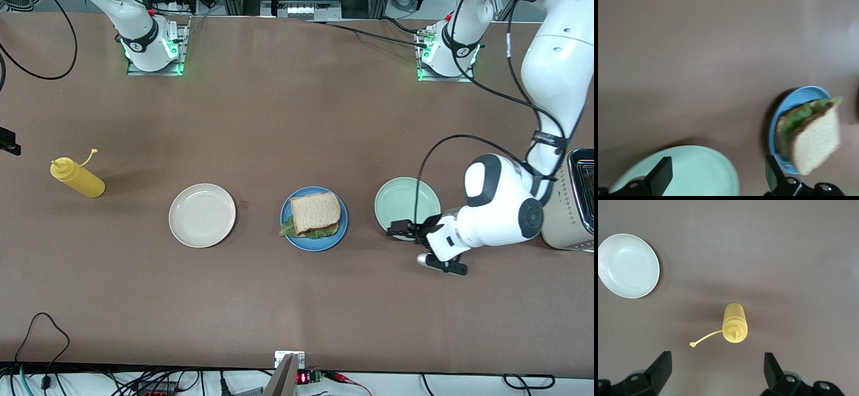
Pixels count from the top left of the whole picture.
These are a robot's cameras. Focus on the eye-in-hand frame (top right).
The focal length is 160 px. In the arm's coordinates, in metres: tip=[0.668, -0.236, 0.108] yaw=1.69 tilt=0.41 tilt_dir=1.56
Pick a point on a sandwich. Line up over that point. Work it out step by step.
Sandwich: pixel (814, 139)
Spot straight below the gripper: (696, 127)
Offset right in the image: about 0.230 m
Offset up in the image: about -0.045 m
Image right, in the arm's axes = (cos(yaw), sin(yaw)) = (cos(1.69), sin(1.69)) = (-0.119, 0.993)
Image up, in the arm's axes = (-sin(yaw), cos(yaw)) = (-0.993, -0.119)
Move = offset right * image right + offset up * image up = 0.230 * (-0.119, 0.993) + (-0.045) * (-0.993, -0.119) = (0.017, 0.234) m
New position = tip + move = (0.668, -0.236) + (0.017, 0.234) = (0.685, -0.002) m
Distance to move = sqrt(0.017^2 + 0.234^2) = 0.235 m
Already lined up (within 0.02 m)? 0.235 >= 0.02, so no
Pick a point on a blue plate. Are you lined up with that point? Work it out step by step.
Blue plate: pixel (790, 102)
Spot straight below the gripper: (696, 127)
Offset right in the image: about 0.208 m
Offset up in the image: about 0.028 m
Image right, in the arm's axes = (cos(yaw), sin(yaw)) = (cos(1.69), sin(1.69)) = (-0.119, 0.993)
Image up, in the arm's axes = (-sin(yaw), cos(yaw)) = (-0.993, -0.119)
Move = offset right * image right + offset up * image up = 0.208 * (-0.119, 0.993) + 0.028 * (-0.993, -0.119) = (-0.053, 0.203) m
New position = tip + move = (0.668, -0.236) + (-0.053, 0.203) = (0.615, -0.033) m
Distance to move = sqrt((-0.053)^2 + 0.203^2) = 0.210 m
Lined up (within 0.02 m)? 0.210 >= 0.02, so no
